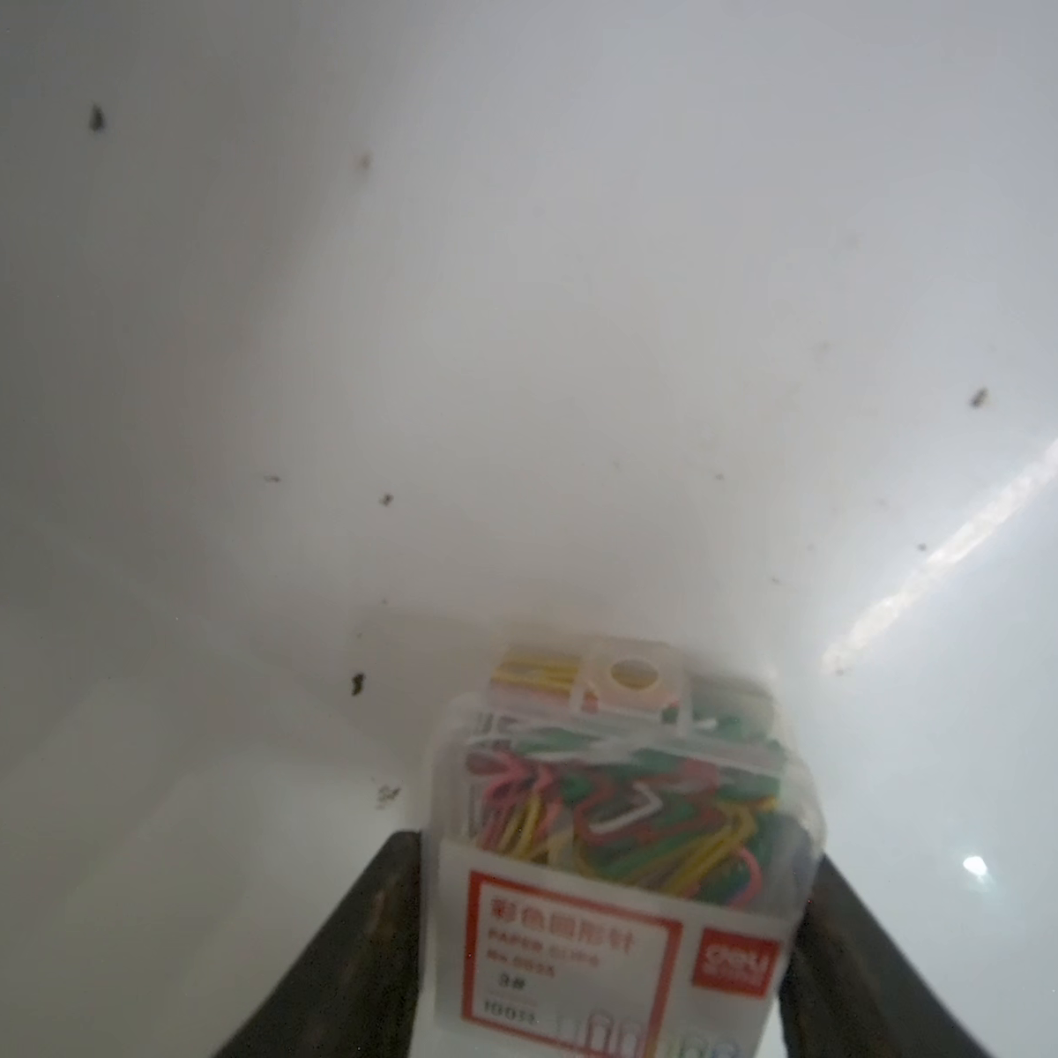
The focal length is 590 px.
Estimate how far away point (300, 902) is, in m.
0.120
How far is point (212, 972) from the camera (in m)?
0.128
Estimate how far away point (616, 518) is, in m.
0.092
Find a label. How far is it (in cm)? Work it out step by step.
Pixel: (569, 964)
Endpoints: (466, 946), (667, 996)
Span in the image = √((667 - 466)² + (996 - 946)²) = 207 px
Real span ≈ 2.9 cm
Depth = focal length · real span / span in the image = 590 · 2.9 / 207 = 8.3 cm
